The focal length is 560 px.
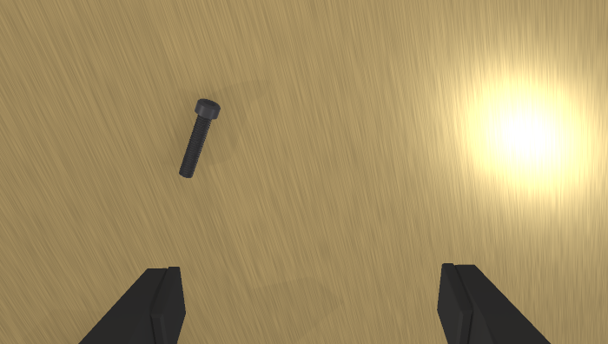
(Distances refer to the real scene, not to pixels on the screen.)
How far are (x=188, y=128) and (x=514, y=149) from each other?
0.245m

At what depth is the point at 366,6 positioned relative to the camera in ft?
1.183

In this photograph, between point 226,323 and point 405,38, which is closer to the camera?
point 405,38

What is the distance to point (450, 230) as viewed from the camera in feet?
1.485

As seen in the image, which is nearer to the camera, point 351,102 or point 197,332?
point 351,102

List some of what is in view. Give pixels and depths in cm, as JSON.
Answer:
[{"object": "bolt", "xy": [198, 135], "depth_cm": 36.6}]

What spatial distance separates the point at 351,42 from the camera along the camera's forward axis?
369 mm

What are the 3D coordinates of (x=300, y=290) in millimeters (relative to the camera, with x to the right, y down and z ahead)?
(-3, 96, 453)

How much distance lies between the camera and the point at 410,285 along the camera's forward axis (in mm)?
471

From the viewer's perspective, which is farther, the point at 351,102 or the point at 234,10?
the point at 351,102

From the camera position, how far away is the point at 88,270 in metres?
0.410

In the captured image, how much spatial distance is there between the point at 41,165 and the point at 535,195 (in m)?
0.370

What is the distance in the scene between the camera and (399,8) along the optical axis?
1.197ft

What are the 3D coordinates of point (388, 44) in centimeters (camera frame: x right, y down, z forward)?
(5.7, -8.5, 37.4)

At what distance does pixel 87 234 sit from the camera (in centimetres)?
39.7

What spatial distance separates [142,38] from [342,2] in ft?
0.415

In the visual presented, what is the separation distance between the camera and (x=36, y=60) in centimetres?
34.0

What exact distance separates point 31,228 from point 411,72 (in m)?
0.283
